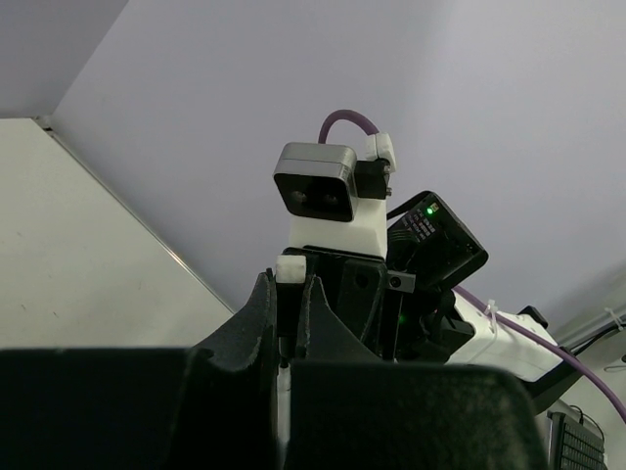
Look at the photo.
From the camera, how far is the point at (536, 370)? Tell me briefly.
The depth at the point at (536, 370) is 43.1 centimetres.
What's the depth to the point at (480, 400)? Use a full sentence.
The image puts the point at (480, 400) at a depth of 3.1 centimetres.
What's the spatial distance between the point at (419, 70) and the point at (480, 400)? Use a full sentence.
distance from the point at (419, 70) to the point at (480, 400) is roughly 70.6 centimetres
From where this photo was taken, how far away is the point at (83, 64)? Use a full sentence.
The point at (83, 64) appears at a camera distance of 70.8 centimetres.
